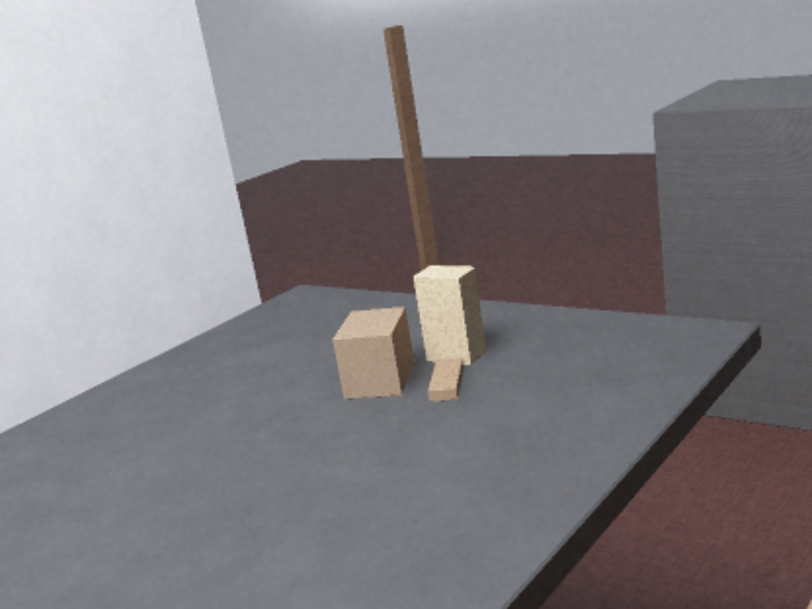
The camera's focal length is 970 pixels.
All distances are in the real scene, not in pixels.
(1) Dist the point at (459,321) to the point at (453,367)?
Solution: 0.051 meters
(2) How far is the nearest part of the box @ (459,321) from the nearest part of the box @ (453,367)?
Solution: 0.007 meters
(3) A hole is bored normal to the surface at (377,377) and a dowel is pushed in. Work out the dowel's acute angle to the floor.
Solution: 0°
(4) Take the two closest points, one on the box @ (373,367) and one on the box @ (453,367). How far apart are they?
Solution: 0.028 meters
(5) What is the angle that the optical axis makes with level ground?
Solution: 19°
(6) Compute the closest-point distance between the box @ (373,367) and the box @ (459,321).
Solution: 0.013 meters
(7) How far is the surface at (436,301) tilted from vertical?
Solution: 0°
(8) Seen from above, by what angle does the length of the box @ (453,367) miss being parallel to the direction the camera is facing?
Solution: 11°
